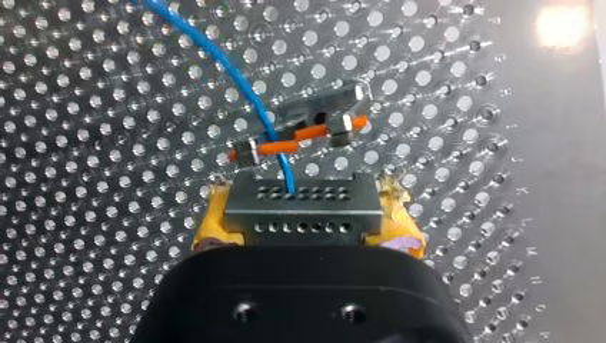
Prompt: Could you work out the distance between the spot at pixel [43, 19] and the table seen at [107, 156] in metres? Answer in JSON.
Response: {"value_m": 0.104}

Prompt: Tell me the distance between the camera and the spot at pixel [43, 19]. Measure in metres. Answer in JSON.
Response: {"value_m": 0.300}

Prompt: how about the connector seen at [300, 207], is it farther than 0.069 m from the camera
Answer in JSON.
Response: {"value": true}

Prompt: Tell me how far it is between the spot at pixel [52, 109] and the connector seen at [300, 207]. Measure in metres. Answer in JSON.
Response: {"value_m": 0.278}

Prompt: Depth-wise, which is further back, the spot at pixel [52, 109] or the spot at pixel [259, 182]? Answer in JSON.
Response: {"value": "spot at pixel [52, 109]"}

Prompt: I want to know how far the spot at pixel [196, 215] is from the spot at pixel [413, 287]. Measure in metres. Answer in JSON.
Response: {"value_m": 0.256}

Prompt: Which of the spot at pixel [413, 287] and the table seen at [107, 156] is at the greater distance from the camera? Answer in JSON.
Response: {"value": "table seen at [107, 156]"}

Prompt: Which one is closer up, the spot at pixel [196, 215] or the spot at pixel [389, 322]? Answer in JSON.
Response: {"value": "spot at pixel [389, 322]"}

